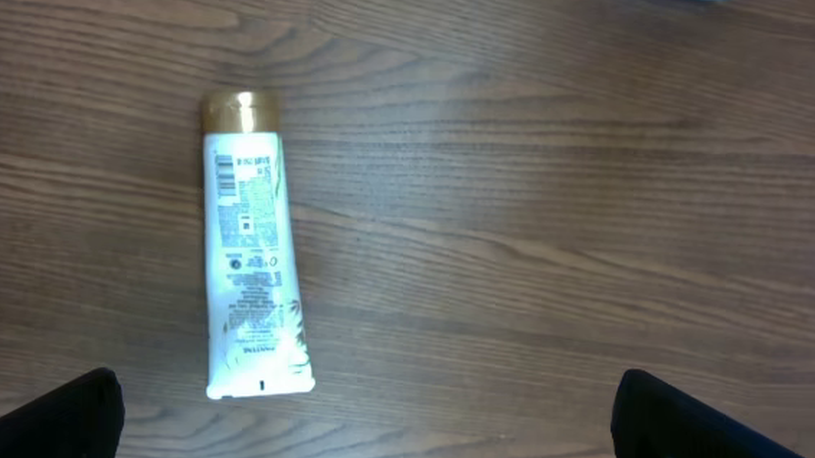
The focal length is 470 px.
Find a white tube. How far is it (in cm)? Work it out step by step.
Location: (259, 357)
Opposite edges: (241, 92), (261, 395)
Size in the image = sqrt((261 - 241)**2 + (395 - 92)**2) = 304 px
True size ~ 21.1 cm
Distance = focal length * true size / size in the image = 470 * 21.1 / 304 = 32.6 cm
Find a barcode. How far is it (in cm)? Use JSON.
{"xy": [223, 159], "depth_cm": 29.0}
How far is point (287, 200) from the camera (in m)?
0.31
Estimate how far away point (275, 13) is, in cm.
32.5
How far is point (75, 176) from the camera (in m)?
0.32
